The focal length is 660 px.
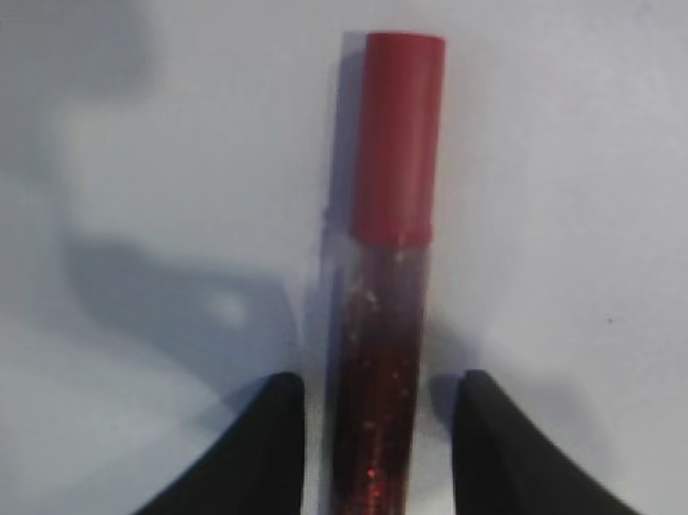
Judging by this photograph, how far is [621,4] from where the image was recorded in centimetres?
10.2

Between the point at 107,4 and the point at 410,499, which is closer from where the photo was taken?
the point at 107,4

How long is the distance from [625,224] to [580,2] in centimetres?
3.8

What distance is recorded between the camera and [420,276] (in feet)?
0.35

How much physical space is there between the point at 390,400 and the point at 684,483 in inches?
2.47

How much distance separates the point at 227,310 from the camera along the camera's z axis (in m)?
0.11

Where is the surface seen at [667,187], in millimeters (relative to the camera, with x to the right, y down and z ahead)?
(55, -12, 110)

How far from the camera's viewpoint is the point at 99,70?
4.02 inches

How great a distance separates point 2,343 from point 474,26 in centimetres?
9.3

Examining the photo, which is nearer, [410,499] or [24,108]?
[24,108]

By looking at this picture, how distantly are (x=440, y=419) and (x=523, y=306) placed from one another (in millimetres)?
26

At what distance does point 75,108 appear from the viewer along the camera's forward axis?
0.10m

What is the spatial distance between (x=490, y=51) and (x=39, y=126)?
0.235 ft

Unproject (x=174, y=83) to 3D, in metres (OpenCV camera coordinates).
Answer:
(-0.026, -0.027, 0.103)

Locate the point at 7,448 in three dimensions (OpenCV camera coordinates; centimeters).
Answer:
(-5.8, 3.3, 11.8)

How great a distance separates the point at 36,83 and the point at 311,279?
0.171 ft

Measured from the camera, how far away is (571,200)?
0.361ft

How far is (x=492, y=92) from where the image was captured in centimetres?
10.5

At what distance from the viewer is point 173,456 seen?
0.12 meters

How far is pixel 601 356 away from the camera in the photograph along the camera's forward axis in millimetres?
118
